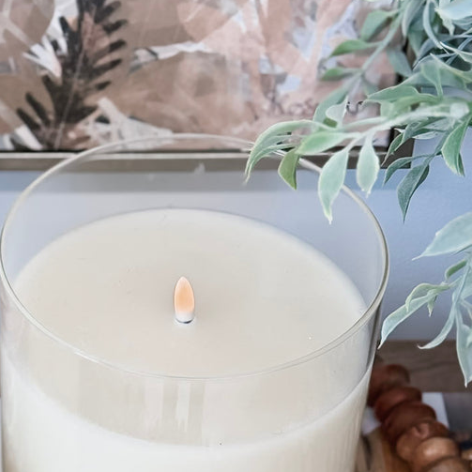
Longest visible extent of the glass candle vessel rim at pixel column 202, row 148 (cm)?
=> 16.2 centimeters
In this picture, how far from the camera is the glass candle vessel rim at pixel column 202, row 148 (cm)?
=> 89.1 centimeters
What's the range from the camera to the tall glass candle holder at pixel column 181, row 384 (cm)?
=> 74.0 centimeters
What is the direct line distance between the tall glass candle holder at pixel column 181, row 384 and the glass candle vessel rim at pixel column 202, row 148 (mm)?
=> 189 millimeters
